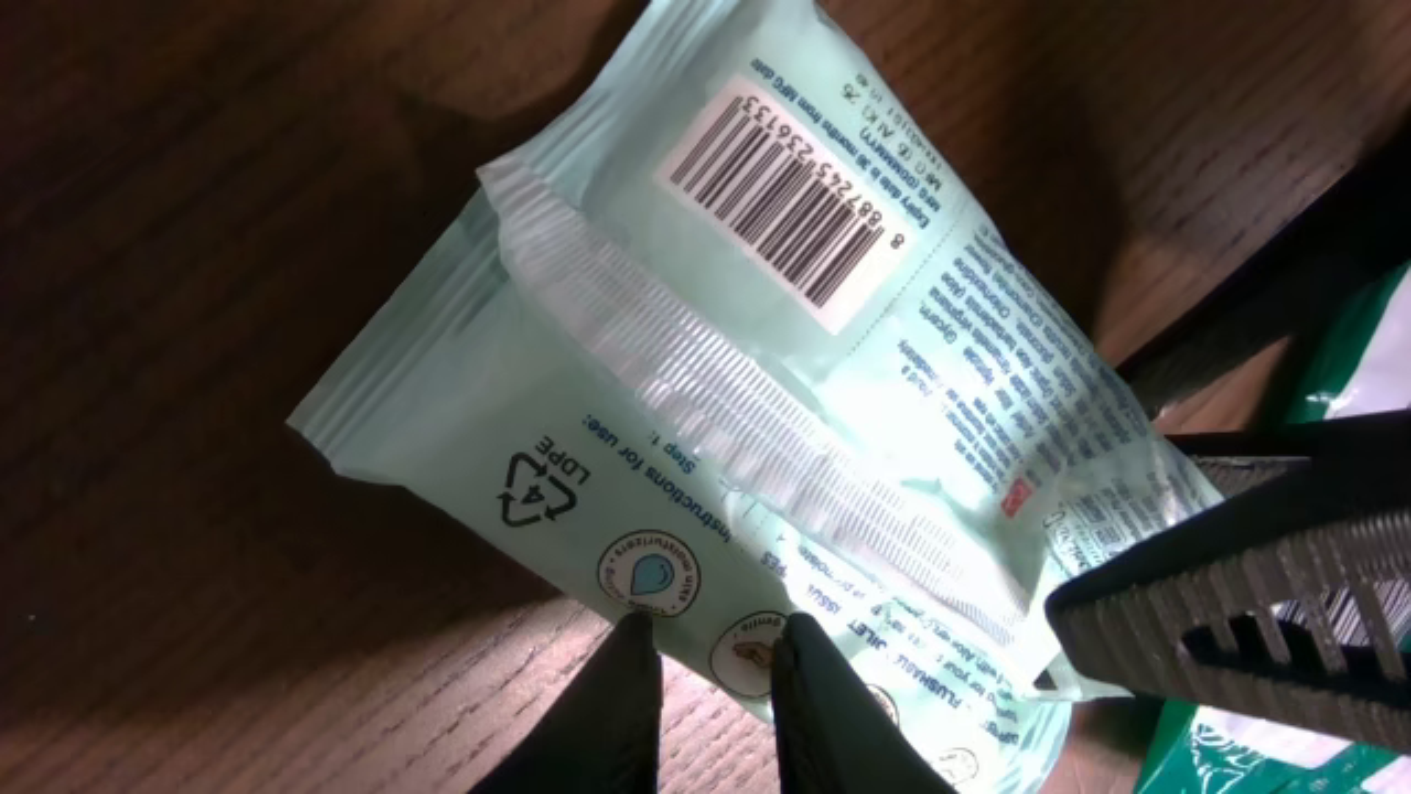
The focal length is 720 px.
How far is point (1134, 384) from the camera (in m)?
0.12
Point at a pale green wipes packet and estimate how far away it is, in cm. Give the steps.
Position in the image: (722, 371)
Edge pixels: (656, 617), (938, 156)
Size in pixels = √((938 − 656)² + (617 − 156)²) = 540 px
Real size ≈ 6.7 cm
Distance = focal length × real size / size in pixels = 720 × 6.7 / 540 = 8.9 cm
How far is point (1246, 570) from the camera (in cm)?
7.9
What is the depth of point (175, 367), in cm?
8.5
